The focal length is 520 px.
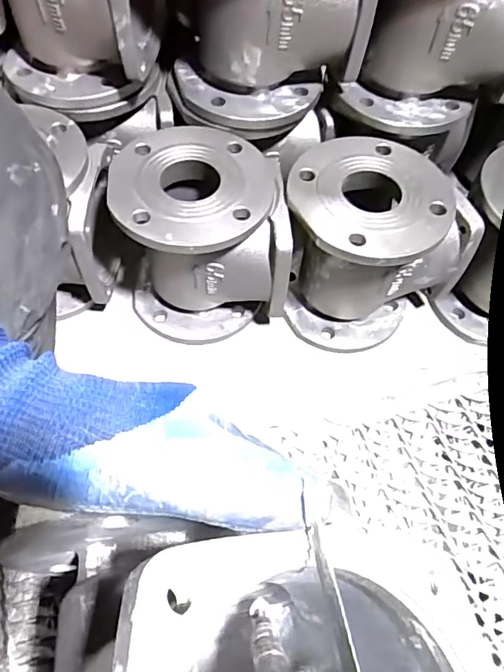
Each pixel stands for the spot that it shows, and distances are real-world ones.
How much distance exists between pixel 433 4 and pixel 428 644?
0.549 m

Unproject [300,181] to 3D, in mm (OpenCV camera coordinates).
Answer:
(53, -168, 567)

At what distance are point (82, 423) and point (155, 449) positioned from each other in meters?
0.027

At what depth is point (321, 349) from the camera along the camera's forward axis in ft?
2.244

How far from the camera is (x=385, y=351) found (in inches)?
26.69

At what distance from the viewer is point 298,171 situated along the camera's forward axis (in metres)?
0.576

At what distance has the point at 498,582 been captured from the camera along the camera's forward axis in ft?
1.183

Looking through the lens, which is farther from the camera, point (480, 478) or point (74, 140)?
point (74, 140)

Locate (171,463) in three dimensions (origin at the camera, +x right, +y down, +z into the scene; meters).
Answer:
(-0.028, 0.045, 0.184)

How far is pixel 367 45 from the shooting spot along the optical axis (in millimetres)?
572

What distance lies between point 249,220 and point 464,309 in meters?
0.341

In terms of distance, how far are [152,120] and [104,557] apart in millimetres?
581

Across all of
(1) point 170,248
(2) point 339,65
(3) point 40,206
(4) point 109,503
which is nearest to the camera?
(4) point 109,503

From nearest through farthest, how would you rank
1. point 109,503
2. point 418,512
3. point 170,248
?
1. point 109,503
2. point 418,512
3. point 170,248

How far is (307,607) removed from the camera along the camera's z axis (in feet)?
0.858

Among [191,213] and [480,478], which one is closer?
[480,478]

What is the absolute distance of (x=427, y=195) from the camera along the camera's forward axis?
56.1 cm

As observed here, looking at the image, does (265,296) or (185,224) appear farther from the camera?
(265,296)

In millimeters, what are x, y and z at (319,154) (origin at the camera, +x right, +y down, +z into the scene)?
(76, -205, 590)

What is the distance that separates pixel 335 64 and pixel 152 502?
550 mm

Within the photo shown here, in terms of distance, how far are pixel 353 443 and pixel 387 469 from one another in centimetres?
3.2

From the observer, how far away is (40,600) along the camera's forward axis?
1.127 feet

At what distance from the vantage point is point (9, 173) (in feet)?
0.875
